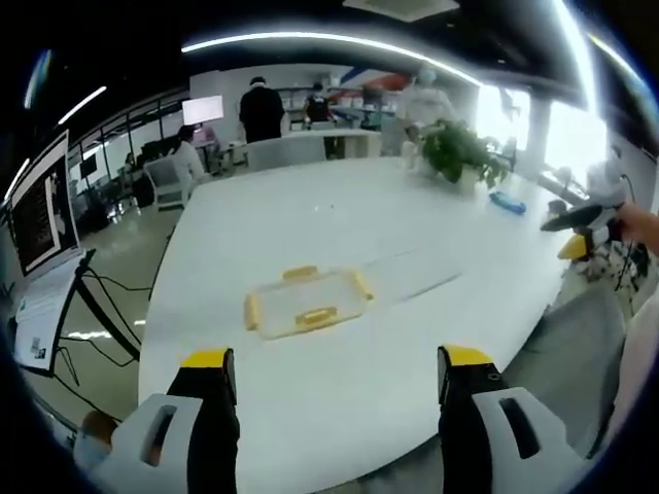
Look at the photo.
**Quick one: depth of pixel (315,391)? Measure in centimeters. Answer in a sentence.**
The depth is 22 cm.

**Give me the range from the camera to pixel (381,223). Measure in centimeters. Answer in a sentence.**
It's about 56 cm away.

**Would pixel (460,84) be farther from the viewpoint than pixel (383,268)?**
Yes.

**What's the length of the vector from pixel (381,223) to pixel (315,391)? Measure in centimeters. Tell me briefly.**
Around 43 cm, point to point.

